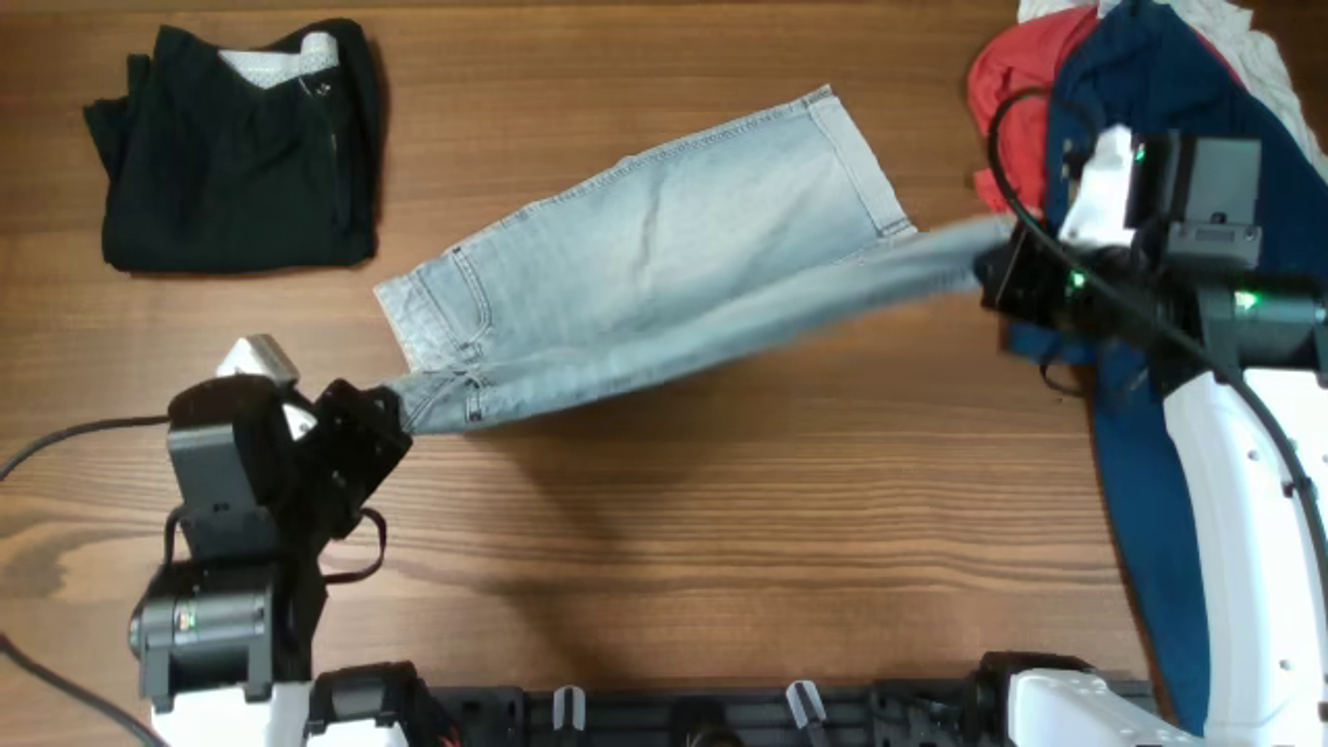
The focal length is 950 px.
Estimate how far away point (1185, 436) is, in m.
0.474
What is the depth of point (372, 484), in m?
0.644
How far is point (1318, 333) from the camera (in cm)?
45.3
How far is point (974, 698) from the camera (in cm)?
71.5
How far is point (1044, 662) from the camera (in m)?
0.692
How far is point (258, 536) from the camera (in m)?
0.519
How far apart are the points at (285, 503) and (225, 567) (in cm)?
6.6
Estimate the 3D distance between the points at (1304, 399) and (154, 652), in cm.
56.7
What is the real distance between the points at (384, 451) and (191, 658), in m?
0.191
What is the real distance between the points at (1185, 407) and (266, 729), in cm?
47.9
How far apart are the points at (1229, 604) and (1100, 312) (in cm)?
19.7
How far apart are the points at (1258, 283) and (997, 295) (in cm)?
17.6
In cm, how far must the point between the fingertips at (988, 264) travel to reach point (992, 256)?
1.4
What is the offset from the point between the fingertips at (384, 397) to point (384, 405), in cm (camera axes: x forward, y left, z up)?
-1.6, -0.5, -0.6
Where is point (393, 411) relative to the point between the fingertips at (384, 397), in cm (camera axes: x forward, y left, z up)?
-1.9, -1.2, -1.0
